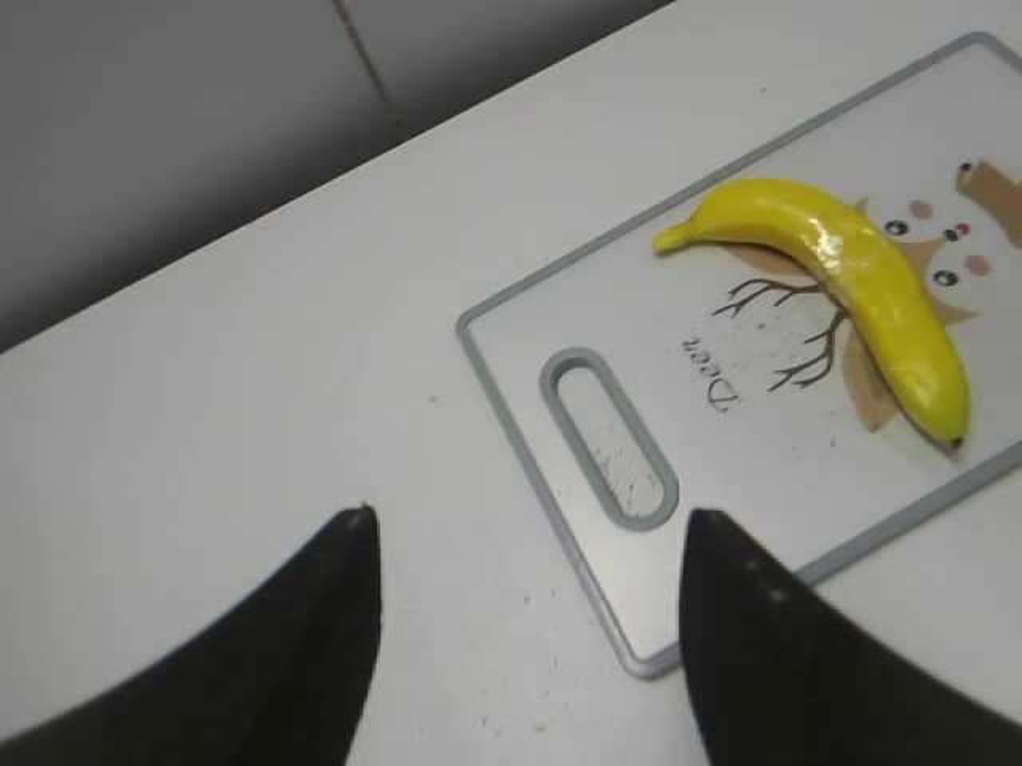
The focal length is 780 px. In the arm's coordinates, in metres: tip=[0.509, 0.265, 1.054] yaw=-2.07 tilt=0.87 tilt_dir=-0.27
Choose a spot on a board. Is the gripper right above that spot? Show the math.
Board: pixel (639, 305)
Spot straight below the gripper: (677, 707)
Offset right in the image ≈ -0.004 m
Offset up in the image ≈ 0.216 m
Image right, in the arm's axes = (cos(yaw), sin(yaw)) = (cos(-2.07), sin(-2.07)) = (-0.479, -0.878)
Image up, in the arm's axes = (-sin(yaw), cos(yaw)) = (0.878, -0.479)
Move = offset right · image right + offset up · image up = -0.004 · (-0.479, -0.878) + 0.216 · (0.878, -0.479) = (0.192, -0.100) m
Target = tip + move = (0.509, 0.265) + (0.192, -0.100) = (0.701, 0.165) m
Length of the move = √(0.192² + (-0.100)²) = 0.216 m
Lined up (within 0.02 m)? 0.216 ≥ 0.02, so no
